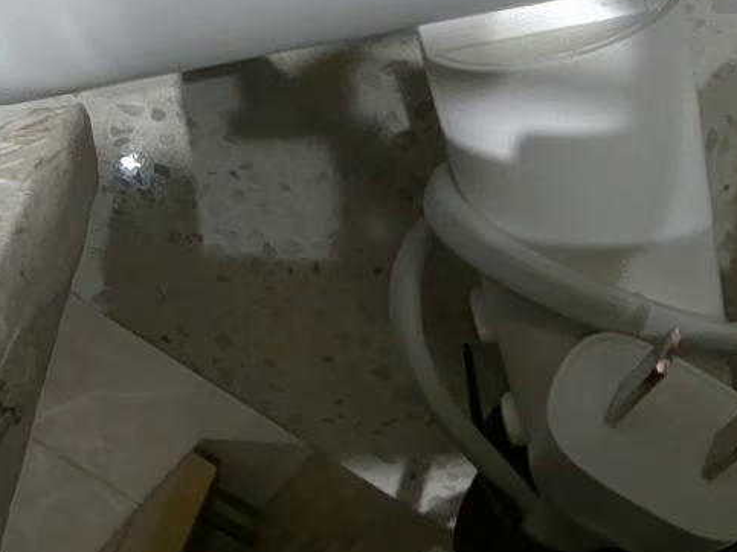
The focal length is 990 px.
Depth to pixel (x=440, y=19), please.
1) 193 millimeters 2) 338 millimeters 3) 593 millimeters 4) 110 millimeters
4)
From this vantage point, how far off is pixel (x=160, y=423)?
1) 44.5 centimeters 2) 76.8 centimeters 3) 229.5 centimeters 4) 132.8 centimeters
4)
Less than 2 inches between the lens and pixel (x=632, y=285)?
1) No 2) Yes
1)
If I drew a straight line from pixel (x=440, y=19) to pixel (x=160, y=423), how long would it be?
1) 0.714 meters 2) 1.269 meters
2)
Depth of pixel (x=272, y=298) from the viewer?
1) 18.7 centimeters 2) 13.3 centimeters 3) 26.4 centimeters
1)
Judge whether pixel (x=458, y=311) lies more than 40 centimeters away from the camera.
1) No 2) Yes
1)
